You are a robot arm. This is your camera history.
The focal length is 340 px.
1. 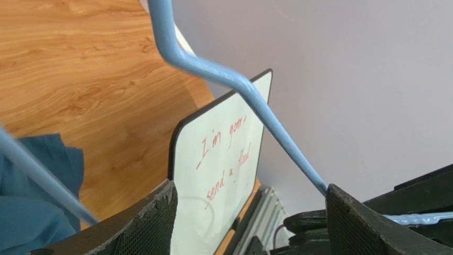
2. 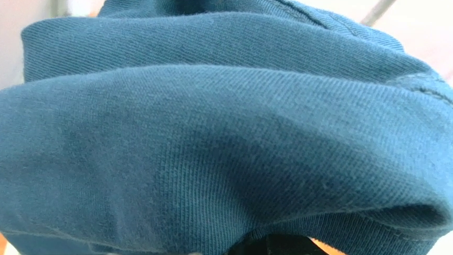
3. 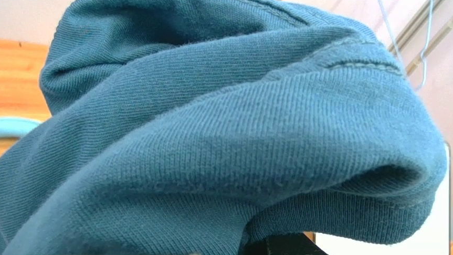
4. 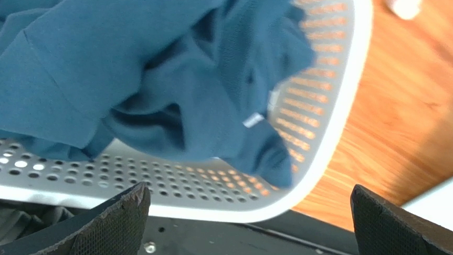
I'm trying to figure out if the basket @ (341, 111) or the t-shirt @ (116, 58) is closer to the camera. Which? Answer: The t-shirt
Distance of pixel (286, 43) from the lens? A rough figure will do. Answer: 26 centimeters
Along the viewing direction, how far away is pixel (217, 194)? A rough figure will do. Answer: 30 centimeters
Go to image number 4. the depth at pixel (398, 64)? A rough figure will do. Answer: 41 centimeters
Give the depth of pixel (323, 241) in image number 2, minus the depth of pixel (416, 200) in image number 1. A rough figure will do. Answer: -10 centimeters
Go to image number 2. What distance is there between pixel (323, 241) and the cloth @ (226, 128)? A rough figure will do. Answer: 4 centimeters
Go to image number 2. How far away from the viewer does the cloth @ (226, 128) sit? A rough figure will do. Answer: 7 centimeters
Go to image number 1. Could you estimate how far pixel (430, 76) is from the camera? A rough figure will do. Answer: 72 centimeters
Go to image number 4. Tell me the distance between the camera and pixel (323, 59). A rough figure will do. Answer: 32 centimeters
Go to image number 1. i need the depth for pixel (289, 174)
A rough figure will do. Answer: 94 centimeters
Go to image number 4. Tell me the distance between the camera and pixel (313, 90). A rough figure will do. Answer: 32 centimeters
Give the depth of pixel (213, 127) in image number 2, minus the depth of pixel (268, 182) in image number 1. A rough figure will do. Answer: -89 centimeters
